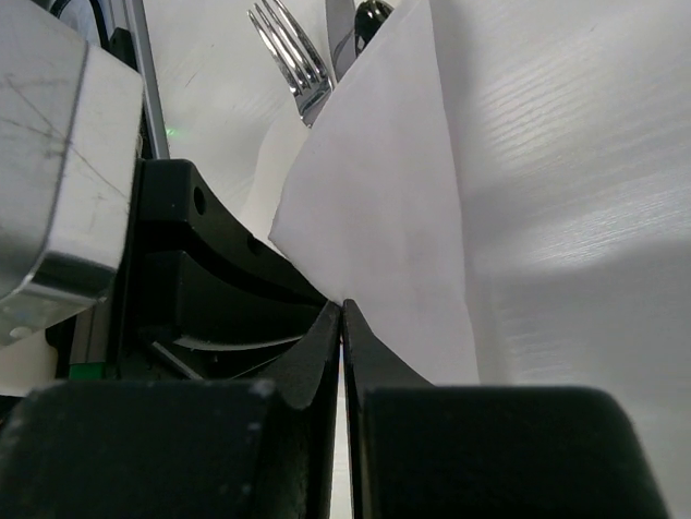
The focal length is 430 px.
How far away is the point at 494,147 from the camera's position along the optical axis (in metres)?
0.163

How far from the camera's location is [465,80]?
0.170 meters

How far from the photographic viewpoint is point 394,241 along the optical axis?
0.184 meters

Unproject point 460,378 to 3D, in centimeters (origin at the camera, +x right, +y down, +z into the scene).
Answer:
(4.8, 4.9, 17.7)

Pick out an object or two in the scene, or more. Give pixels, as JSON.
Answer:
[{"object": "napkin", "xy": [378, 215]}]

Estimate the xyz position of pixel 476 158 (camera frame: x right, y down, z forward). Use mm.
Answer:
(52, -40, 168)

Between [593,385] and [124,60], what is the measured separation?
16.69 inches

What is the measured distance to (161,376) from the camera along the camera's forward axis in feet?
0.393

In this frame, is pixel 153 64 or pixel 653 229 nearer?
pixel 653 229

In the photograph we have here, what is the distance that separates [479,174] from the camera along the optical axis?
16.8cm

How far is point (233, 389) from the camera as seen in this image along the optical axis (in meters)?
0.034

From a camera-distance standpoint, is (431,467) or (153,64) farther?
(153,64)

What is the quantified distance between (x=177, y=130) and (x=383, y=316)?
25.6 centimetres

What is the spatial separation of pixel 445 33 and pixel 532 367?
0.138 metres

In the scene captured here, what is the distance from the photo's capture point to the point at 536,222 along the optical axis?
15.4 centimetres

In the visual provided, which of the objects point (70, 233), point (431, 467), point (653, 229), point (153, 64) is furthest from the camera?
point (153, 64)

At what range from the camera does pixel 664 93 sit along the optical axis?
4.98 inches

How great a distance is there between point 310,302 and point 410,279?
0.046 meters
